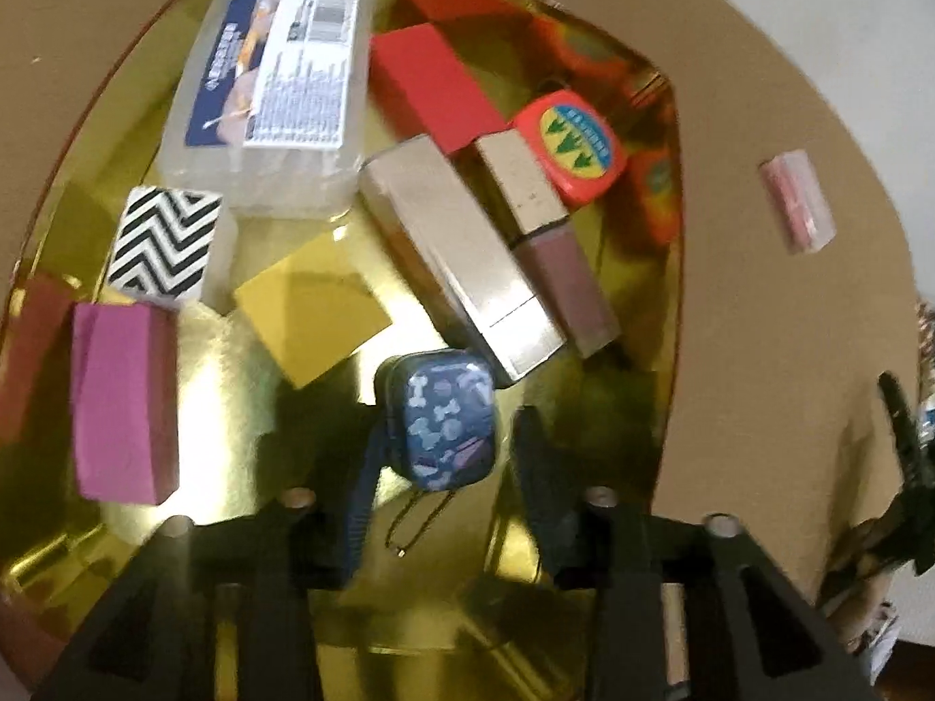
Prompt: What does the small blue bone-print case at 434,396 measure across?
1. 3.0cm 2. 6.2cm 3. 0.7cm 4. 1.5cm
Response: 1. 3.0cm

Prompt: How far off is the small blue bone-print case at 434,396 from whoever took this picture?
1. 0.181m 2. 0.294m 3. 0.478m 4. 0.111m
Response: 4. 0.111m

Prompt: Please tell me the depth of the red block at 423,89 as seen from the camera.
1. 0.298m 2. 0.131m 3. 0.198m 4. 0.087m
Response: 2. 0.131m

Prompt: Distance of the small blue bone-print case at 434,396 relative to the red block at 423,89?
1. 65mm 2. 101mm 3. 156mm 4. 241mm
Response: 2. 101mm

